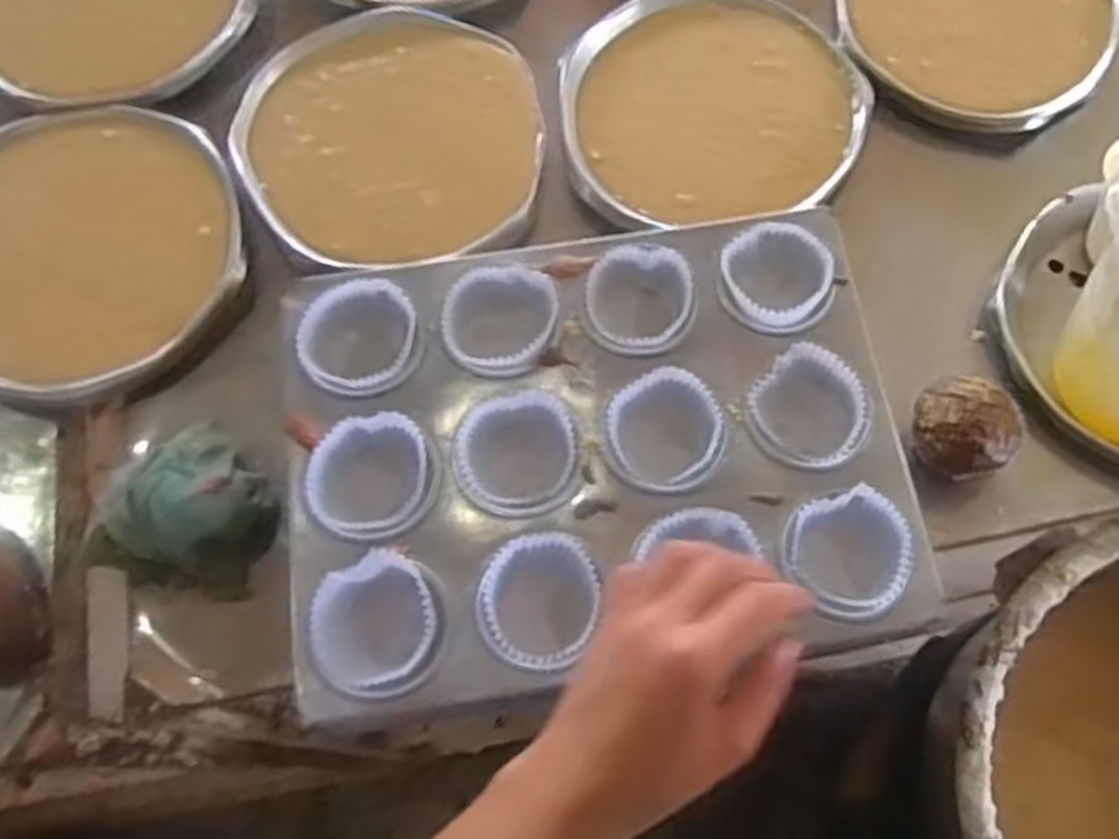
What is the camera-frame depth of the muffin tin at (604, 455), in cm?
56.5
